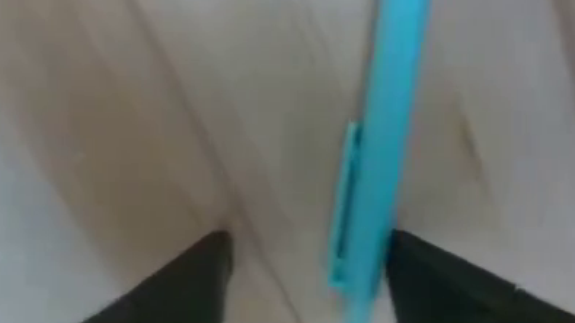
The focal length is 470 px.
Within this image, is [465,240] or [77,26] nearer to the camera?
[77,26]

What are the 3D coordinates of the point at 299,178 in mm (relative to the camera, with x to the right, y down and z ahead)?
(2, 3, 97)

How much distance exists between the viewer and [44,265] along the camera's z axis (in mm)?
97

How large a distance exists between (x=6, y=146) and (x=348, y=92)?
0.221 ft

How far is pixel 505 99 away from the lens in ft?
0.319

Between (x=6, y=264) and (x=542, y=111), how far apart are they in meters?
0.116

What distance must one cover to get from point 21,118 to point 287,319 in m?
0.070

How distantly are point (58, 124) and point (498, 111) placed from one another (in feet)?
0.285

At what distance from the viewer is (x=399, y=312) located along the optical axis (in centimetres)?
9.8

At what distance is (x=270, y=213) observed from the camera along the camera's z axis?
0.099 m

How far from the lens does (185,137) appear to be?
92 mm

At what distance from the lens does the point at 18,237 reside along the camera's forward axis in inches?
3.71

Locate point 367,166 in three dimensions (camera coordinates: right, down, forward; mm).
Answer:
(15, 1, 94)

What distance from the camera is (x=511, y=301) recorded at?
71 millimetres

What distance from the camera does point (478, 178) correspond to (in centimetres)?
10.2

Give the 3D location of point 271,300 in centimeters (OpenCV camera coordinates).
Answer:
(-0.4, 3.1, 10.5)

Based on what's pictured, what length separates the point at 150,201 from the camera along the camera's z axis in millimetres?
95

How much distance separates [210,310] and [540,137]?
0.075 meters

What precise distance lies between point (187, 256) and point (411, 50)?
2.22 inches
